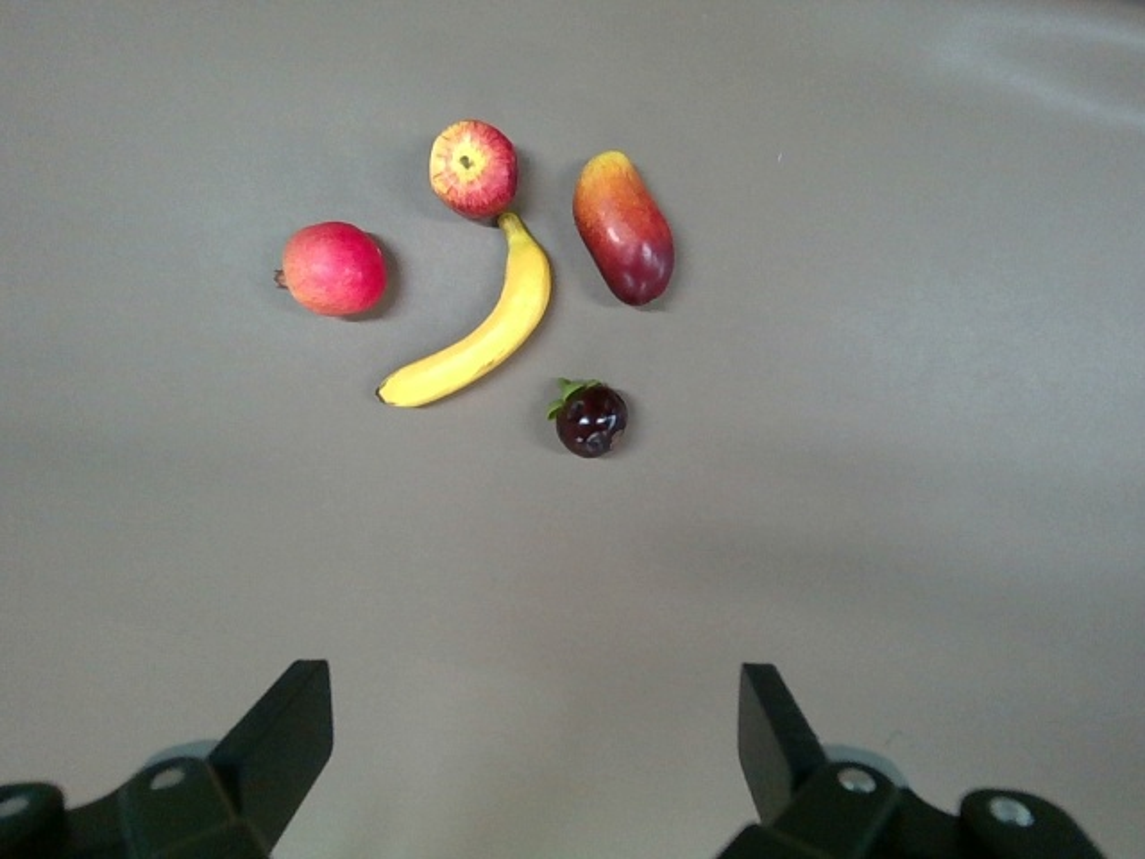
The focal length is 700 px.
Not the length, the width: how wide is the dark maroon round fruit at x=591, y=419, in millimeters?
61 millimeters
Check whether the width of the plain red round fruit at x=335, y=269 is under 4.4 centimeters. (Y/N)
N
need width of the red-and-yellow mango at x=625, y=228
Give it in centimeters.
6.4 centimeters
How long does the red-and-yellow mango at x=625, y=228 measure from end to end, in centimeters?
11.9 centimeters
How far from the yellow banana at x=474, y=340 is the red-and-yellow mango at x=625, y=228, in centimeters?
15.0 centimeters
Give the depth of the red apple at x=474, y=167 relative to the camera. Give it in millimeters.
524 millimeters
